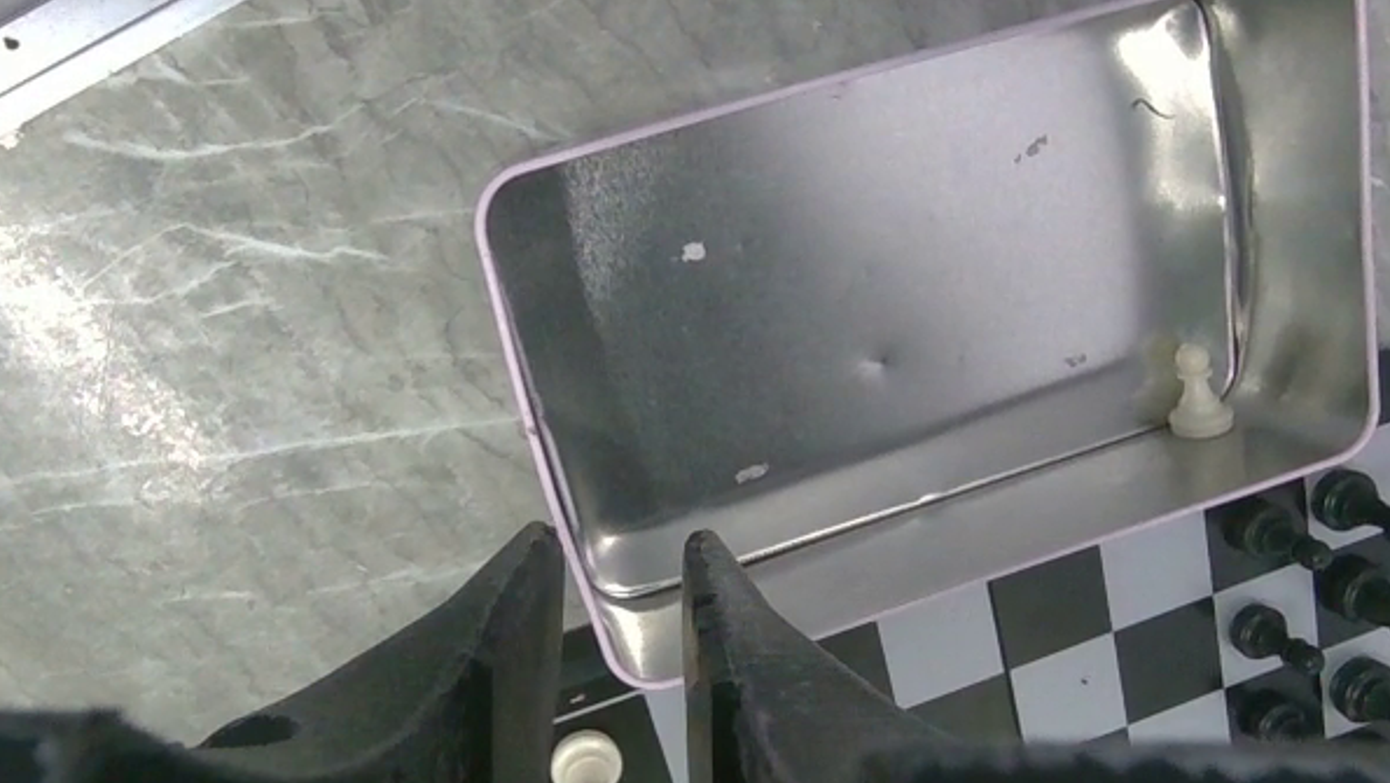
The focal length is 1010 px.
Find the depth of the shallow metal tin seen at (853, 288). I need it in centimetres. 25.5 centimetres
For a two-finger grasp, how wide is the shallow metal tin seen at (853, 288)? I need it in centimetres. 12.7 centimetres
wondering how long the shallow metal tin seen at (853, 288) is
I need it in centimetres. 20.1 centimetres
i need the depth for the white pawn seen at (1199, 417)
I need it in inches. 10.6 inches
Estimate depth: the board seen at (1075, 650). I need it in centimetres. 27.6 centimetres
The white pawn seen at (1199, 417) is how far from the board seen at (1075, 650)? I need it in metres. 0.071 metres
